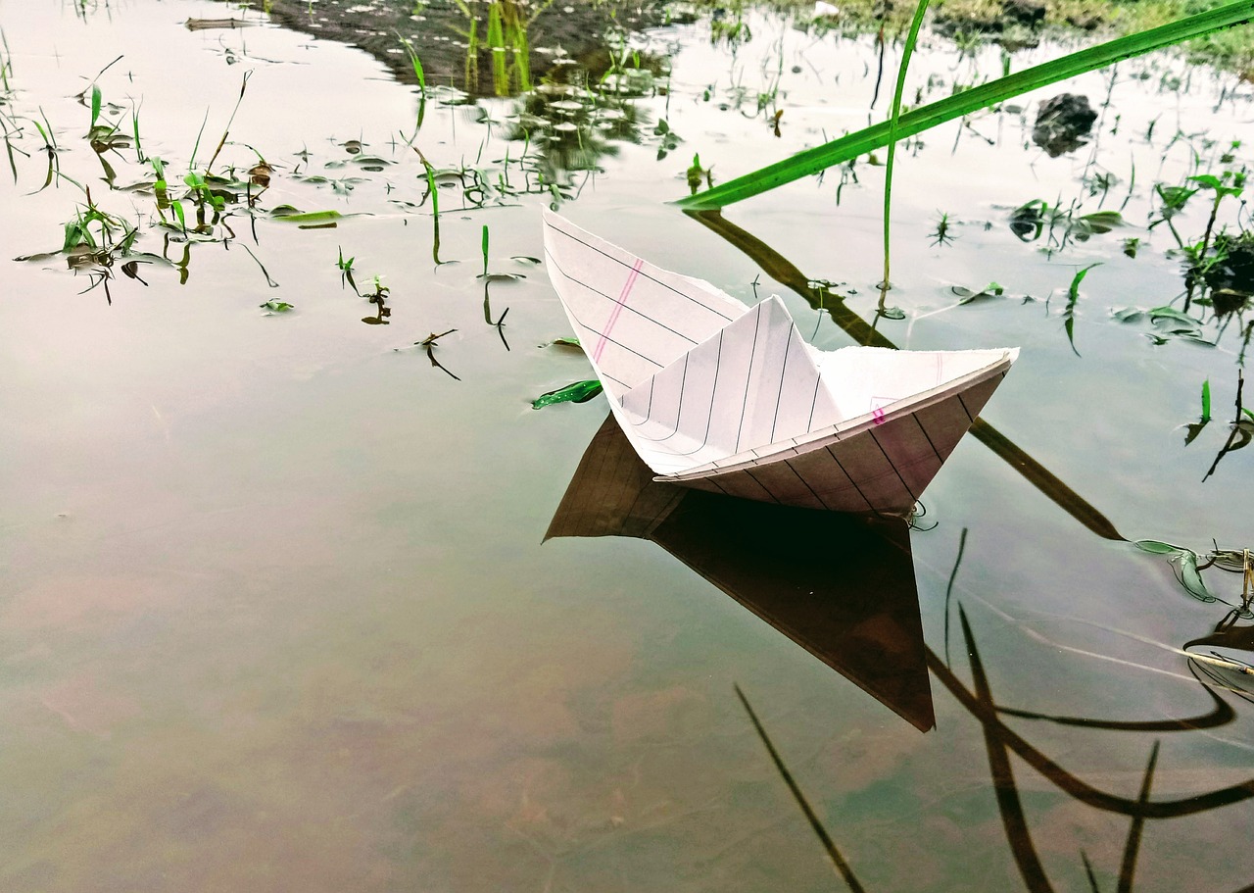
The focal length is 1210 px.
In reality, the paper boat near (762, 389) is 78 millimeters wide.
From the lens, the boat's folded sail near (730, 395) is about 498 millimeters away.
